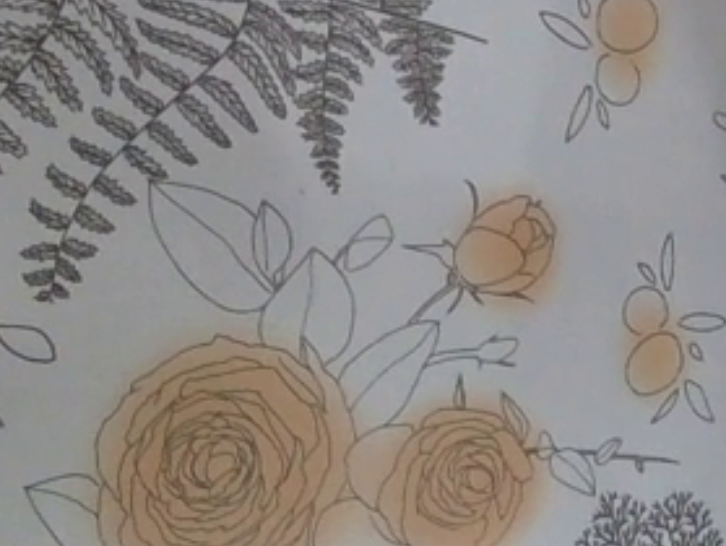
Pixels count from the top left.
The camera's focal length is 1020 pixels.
Pixel (597, 227) sits 17.6 cm from the camera.
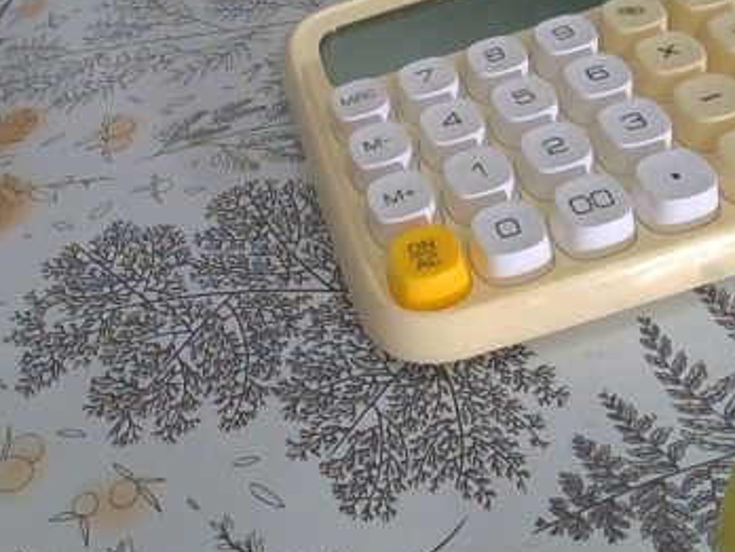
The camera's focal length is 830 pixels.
Pixel (11, 56) sits 30.6 cm from the camera.
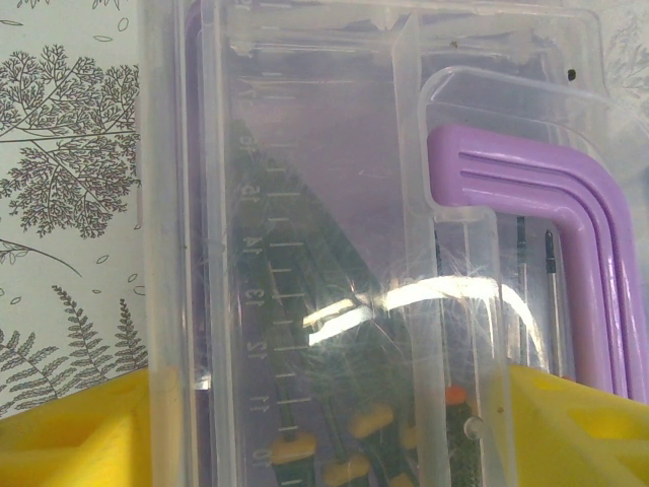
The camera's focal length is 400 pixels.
Pixel (42, 145) sits 17.3 cm from the camera.
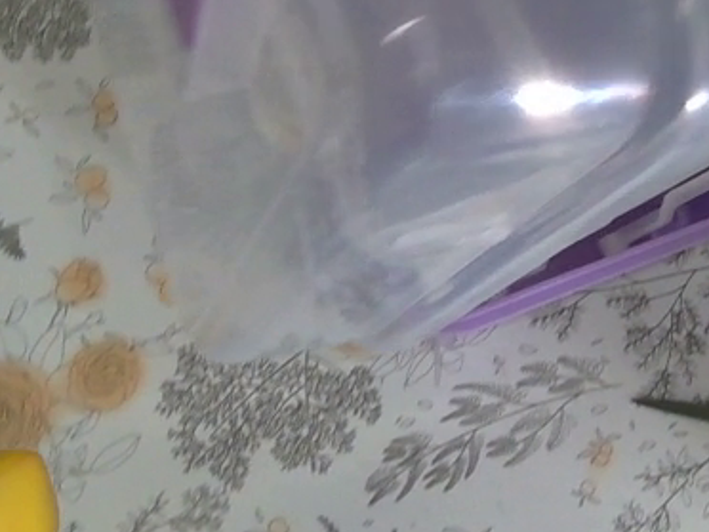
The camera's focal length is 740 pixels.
Pixel (620, 479) sits 29.1 cm from the camera.
